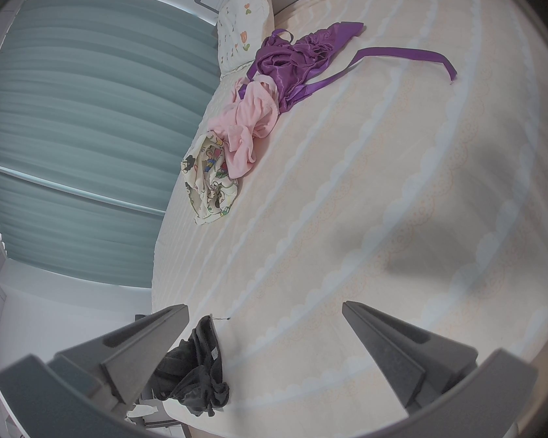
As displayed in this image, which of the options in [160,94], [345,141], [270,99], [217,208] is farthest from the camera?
[160,94]

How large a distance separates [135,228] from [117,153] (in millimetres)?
877

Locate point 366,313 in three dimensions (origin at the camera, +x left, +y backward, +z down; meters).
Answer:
(-0.046, -0.071, 0.046)

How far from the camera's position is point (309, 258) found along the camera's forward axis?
18.5 centimetres

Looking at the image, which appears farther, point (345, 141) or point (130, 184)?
point (130, 184)

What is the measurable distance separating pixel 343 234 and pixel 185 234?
59.2 centimetres

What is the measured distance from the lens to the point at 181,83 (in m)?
1.02

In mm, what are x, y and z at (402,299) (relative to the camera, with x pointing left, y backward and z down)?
(-103, -109, 63)

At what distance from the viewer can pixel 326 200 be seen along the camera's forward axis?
185 mm

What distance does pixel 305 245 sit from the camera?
0.19 meters

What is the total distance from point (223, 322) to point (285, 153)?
322 millimetres

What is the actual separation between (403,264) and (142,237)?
2.29 metres

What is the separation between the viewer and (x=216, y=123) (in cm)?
30.2

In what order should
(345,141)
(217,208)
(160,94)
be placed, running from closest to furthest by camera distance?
(345,141)
(217,208)
(160,94)

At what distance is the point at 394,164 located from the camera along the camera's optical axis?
0.447ft

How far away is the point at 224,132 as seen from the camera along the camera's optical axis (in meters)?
0.30

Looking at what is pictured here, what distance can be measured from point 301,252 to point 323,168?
0.340 ft

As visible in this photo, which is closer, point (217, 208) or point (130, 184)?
point (217, 208)

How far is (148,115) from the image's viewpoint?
103.6 cm

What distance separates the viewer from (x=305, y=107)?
24.5 centimetres

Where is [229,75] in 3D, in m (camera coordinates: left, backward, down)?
(0.238, -0.771, -0.827)

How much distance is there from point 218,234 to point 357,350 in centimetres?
33.0

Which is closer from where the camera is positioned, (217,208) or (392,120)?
(392,120)
